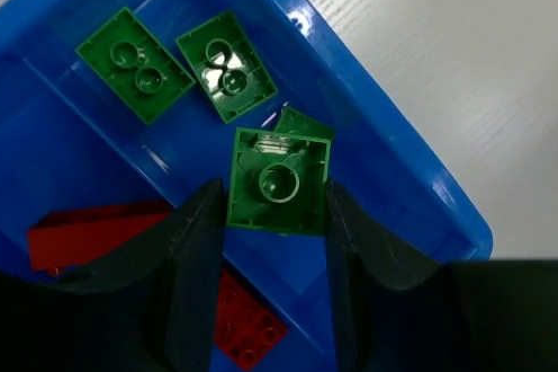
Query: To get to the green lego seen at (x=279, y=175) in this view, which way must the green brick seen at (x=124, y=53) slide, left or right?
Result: right
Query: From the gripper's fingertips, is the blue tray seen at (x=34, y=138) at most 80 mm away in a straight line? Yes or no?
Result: no
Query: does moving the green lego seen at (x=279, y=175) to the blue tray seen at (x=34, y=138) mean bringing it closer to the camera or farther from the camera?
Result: farther
